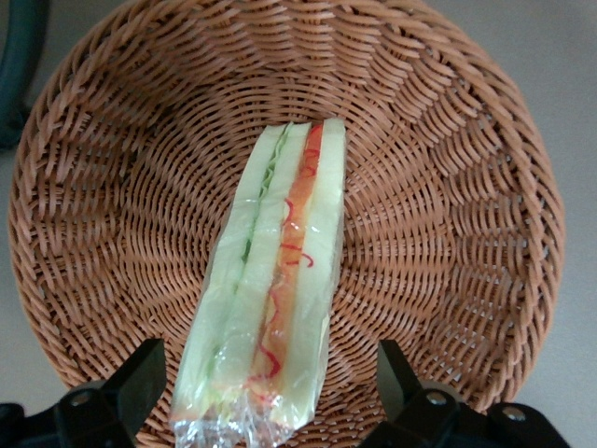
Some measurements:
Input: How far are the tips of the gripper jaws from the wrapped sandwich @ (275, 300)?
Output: I estimate 3.8 cm.
